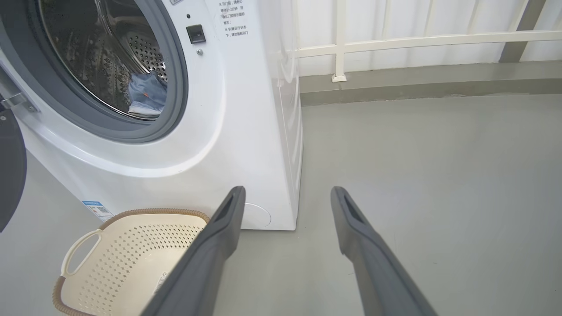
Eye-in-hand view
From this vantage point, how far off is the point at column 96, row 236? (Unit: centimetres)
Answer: ~44.9 centimetres
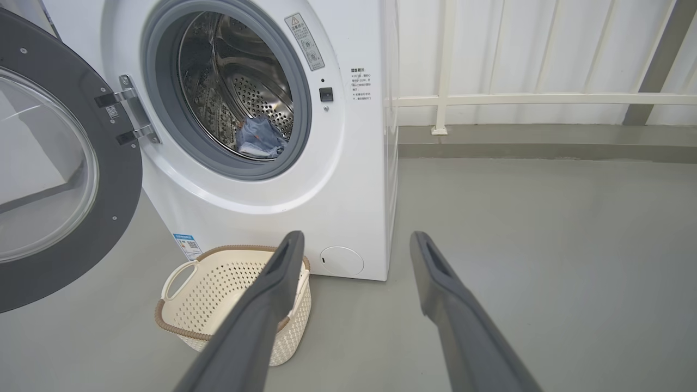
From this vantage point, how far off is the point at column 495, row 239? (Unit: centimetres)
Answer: ~71.5 centimetres
